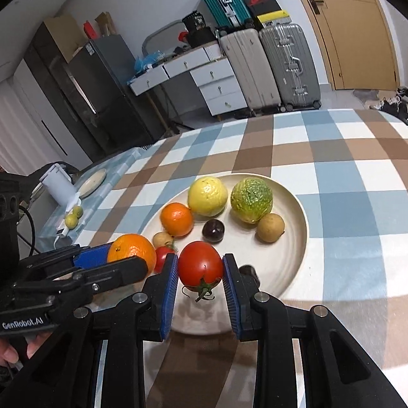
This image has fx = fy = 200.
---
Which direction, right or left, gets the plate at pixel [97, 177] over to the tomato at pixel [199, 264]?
right

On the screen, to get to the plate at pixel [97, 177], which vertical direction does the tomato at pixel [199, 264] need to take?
up

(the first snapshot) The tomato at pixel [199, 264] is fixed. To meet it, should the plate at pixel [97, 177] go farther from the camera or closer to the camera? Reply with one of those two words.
closer

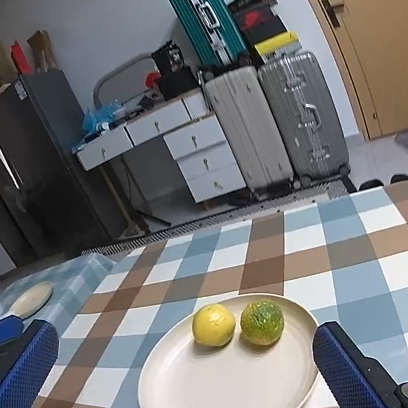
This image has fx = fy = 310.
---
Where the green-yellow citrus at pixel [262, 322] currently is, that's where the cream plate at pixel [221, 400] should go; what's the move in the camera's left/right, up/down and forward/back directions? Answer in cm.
right by 4.2 / up by 7.6 / forward by 2.0

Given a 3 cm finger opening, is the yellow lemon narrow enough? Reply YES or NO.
NO

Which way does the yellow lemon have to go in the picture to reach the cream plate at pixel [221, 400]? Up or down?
down

